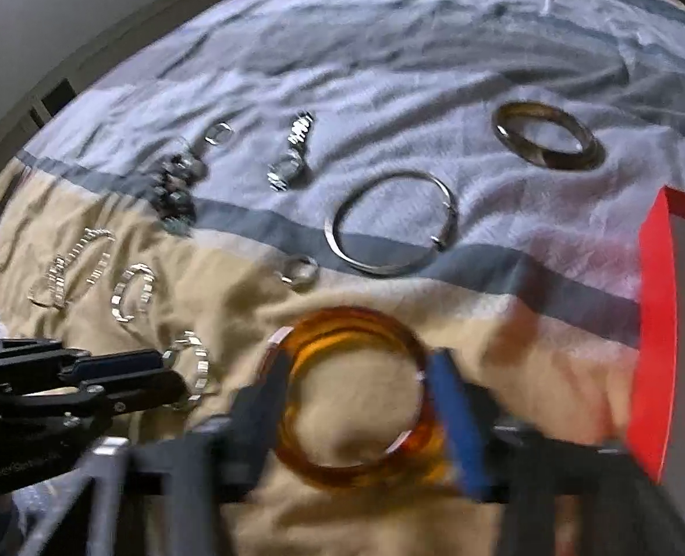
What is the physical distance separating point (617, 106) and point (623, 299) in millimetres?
191

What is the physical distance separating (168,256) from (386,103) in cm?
19.0

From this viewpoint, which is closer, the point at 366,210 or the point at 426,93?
the point at 366,210

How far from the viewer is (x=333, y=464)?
121 millimetres

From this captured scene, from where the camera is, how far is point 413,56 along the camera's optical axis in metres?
0.289

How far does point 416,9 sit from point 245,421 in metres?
0.523

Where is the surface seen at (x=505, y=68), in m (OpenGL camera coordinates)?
(0.139, 0.181, -0.247)

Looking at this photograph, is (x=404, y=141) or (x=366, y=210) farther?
(x=404, y=141)

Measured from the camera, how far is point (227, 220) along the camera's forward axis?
0.220 metres

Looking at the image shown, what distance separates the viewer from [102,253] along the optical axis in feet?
0.766

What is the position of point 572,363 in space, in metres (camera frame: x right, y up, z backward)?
(0.094, -0.036, -0.123)

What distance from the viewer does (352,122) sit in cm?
24.0

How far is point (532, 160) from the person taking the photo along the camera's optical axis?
187 millimetres

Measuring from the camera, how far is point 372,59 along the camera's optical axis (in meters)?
0.301

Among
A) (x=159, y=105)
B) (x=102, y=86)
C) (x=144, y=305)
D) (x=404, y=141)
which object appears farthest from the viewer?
(x=102, y=86)

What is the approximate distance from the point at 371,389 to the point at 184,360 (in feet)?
0.315

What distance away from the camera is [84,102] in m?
0.519

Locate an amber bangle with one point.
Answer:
(354, 473)
